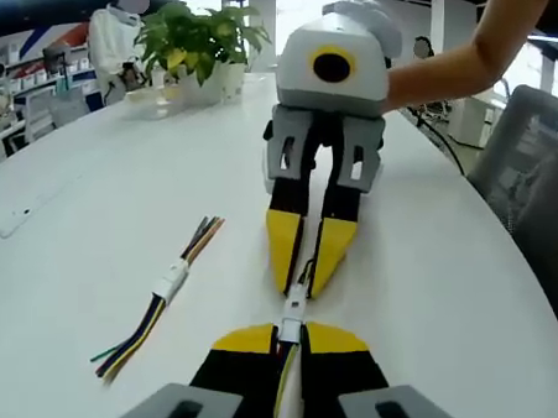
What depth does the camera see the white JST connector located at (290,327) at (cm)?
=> 12.2 cm
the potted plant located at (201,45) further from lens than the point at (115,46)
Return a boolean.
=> false
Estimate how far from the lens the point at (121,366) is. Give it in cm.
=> 10.8 cm
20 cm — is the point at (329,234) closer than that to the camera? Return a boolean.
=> true
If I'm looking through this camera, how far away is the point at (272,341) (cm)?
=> 9.1 cm
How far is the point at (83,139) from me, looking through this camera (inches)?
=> 20.0 in
